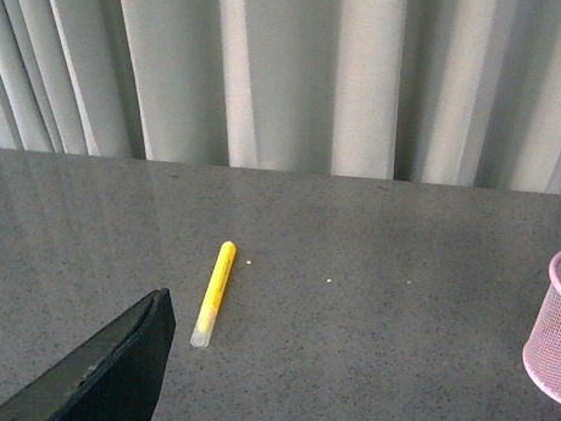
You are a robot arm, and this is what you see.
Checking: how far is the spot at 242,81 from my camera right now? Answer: Judging by eye, the spot at 242,81 is 0.61 metres from the camera.
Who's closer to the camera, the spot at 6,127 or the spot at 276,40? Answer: Between the spot at 6,127 and the spot at 276,40, the lens is nearest to the spot at 276,40.
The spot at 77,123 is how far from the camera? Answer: The distance from the camera to the spot at 77,123 comes out to 0.70 metres.
